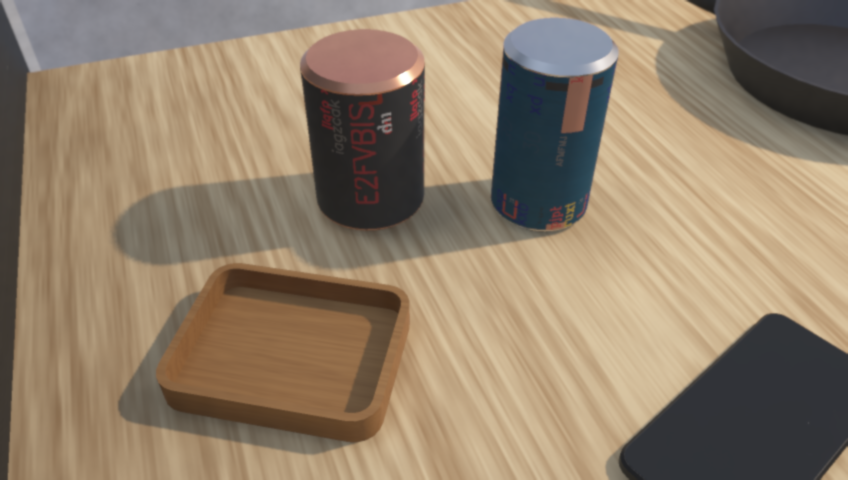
The actual distance between pixel 172,401 and the tray at 288,352 is close to 65mm.
The actual distance between the can at 366,127 and pixel 713,12 is close to 404mm.
The actual distance between pixel 383,211 and pixel 633,134 is close to 222mm.
The actual distance between pixel 274,228 and pixel 271,212 is close to 17mm.
The can at 366,127 lies at roughly 418mm from the camera.
The camera is separated from pixel 633,134 by 561mm.
Between pixel 644,42 and the tray at 288,352, the one more in the foreground is the tray at 288,352.
The camera depth at pixel 383,211 is 463mm.
